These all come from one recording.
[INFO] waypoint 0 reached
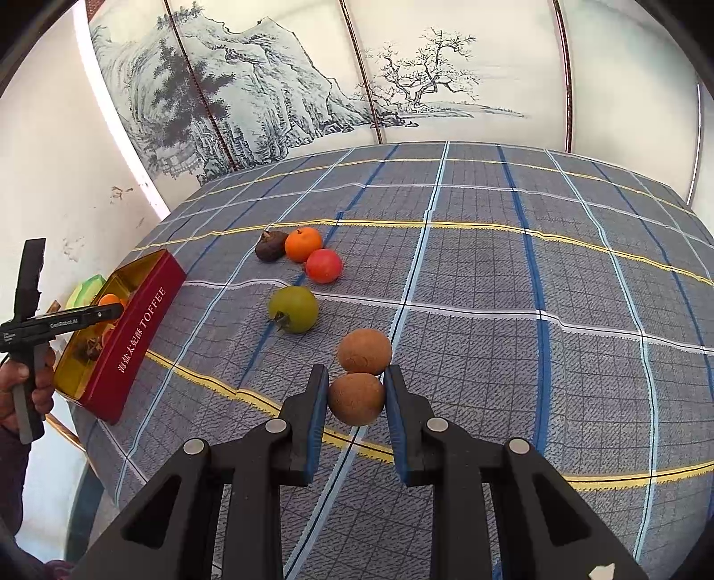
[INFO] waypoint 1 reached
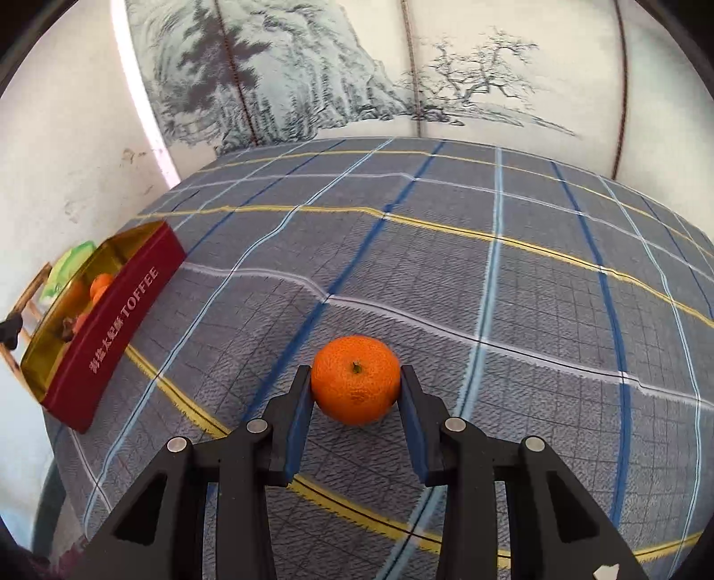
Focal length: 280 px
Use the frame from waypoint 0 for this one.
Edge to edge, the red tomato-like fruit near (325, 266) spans 3.3 centimetres.
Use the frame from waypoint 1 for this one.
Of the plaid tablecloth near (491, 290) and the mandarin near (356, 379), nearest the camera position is the mandarin.
